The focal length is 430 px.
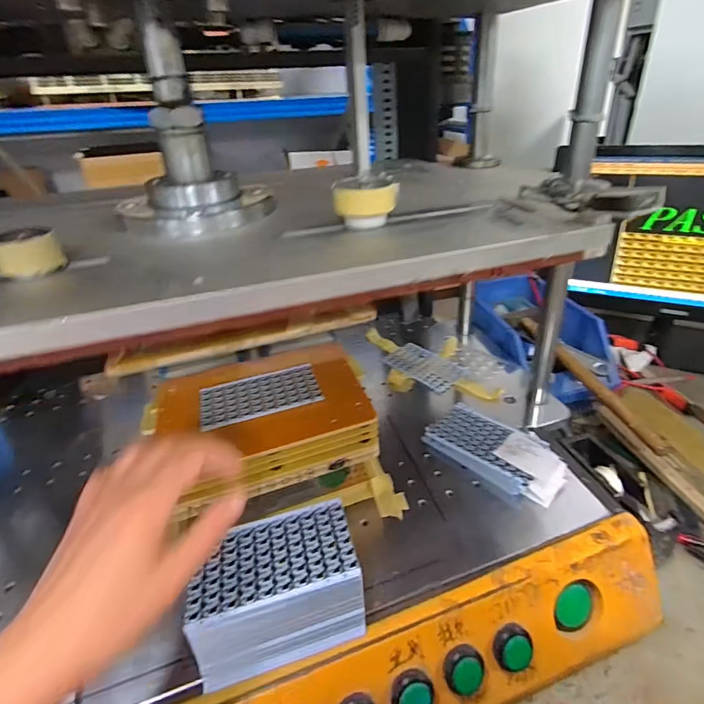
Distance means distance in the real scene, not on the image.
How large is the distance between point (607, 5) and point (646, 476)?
0.50 meters

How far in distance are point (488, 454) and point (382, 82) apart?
55.2 cm

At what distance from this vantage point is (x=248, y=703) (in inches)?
12.81

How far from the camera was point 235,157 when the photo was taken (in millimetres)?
1980

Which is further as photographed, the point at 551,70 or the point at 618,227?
the point at 618,227

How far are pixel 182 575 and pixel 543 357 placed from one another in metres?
0.43

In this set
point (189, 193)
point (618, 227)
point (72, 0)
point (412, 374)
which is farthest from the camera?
point (618, 227)

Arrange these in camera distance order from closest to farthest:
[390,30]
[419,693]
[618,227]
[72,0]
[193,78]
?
[72,0], [419,693], [390,30], [618,227], [193,78]

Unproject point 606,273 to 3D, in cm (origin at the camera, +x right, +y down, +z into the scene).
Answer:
(45.1, -14.2, 71.9)

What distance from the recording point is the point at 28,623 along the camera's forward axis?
0.744 ft

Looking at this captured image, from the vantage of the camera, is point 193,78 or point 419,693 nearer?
point 419,693

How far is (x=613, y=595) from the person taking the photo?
381 millimetres

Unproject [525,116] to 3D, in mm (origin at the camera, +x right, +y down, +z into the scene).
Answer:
(211, -288, 482)

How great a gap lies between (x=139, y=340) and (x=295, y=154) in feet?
4.95

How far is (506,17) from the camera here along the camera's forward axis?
1.446 ft

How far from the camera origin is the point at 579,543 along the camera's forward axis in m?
0.38

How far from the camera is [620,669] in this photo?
0.39m

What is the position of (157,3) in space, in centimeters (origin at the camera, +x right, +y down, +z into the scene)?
(-14.5, -26.3, 30.5)

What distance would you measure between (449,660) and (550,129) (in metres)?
0.54

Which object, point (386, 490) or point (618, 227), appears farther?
point (618, 227)

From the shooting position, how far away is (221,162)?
197.5 centimetres

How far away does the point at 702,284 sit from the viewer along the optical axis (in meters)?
0.65

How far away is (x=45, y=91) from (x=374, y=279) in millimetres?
1566
